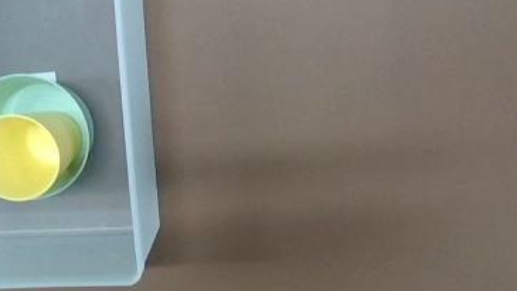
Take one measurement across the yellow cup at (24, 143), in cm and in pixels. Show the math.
True span ≈ 7.7 cm
Edge pixels: (23, 114), (28, 199)
Span in the image = sqrt((28 - 23)^2 + (199 - 114)^2) = 85 px
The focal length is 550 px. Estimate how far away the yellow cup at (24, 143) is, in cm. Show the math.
Distance from the camera = focal length * true span / span in the image = 550 * 7.7 / 85 = 49.8 cm
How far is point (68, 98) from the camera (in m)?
0.557
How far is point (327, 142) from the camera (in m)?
0.563
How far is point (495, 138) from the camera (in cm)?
56.2
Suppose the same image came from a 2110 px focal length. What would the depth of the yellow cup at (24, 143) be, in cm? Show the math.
Distance from the camera = focal length * true span / span in the image = 2110 * 7.7 / 85 = 191.1 cm
